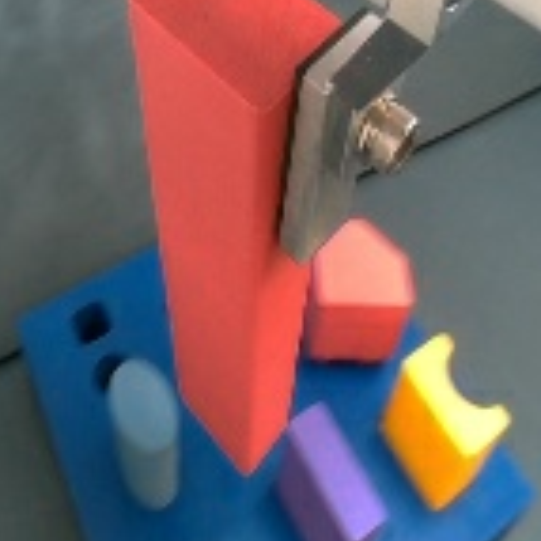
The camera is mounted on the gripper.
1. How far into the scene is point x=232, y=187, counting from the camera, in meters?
0.132 meters.
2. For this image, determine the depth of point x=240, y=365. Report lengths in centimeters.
18.3 centimeters.
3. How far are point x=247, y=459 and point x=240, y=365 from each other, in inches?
2.3 inches.
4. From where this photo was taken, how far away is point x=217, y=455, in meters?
0.339 meters.
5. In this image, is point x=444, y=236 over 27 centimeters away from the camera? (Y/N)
Y.
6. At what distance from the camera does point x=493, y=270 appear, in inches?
19.8 inches.
